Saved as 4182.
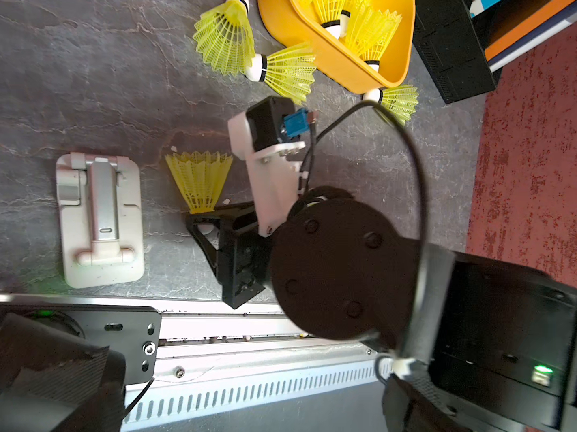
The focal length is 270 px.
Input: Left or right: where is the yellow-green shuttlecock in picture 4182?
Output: left
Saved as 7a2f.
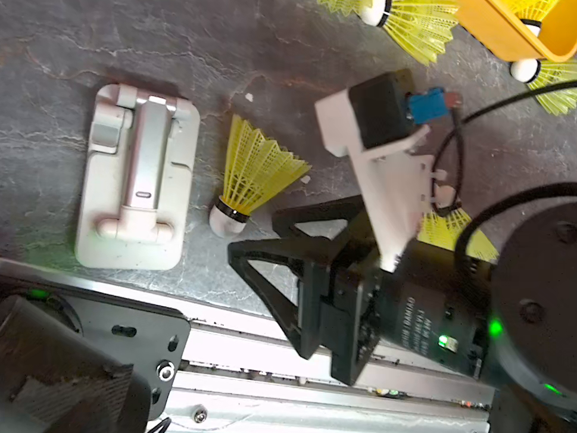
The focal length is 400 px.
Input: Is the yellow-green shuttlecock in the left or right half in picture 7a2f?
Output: right
